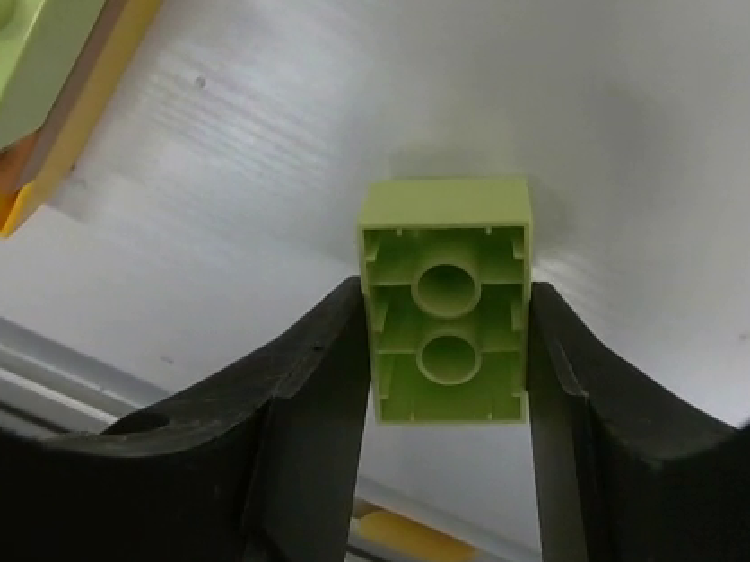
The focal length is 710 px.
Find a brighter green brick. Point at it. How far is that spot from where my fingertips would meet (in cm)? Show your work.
Where the fingertips would meet: at (449, 297), depth ≈ 14.9 cm
Brighter green brick: at (444, 243), depth ≈ 13.1 cm
Ahead = object depth − fingertip depth = 13.1 − 14.9 = -1.8 cm
Right of the fingertips ≈ 0.0 cm
Down from the fingertips ≈ -1.2 cm
Straight-line distance = √(ahead² + right² + down²) = √((-1.8)² + 0.0² + (-1.2)²) = 2.2 cm
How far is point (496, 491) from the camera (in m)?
0.187
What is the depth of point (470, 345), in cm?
13.3
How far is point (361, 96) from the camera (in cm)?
14.3
